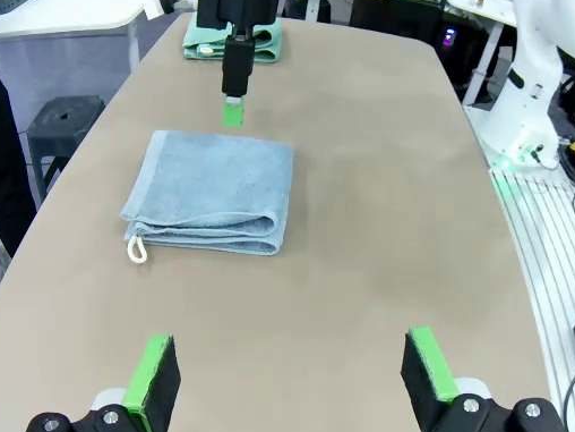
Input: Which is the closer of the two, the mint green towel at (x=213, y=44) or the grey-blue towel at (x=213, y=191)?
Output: the grey-blue towel
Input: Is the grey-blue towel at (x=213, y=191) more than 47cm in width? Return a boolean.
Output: false
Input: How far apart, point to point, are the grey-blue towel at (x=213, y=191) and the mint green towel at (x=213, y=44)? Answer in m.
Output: 0.372m
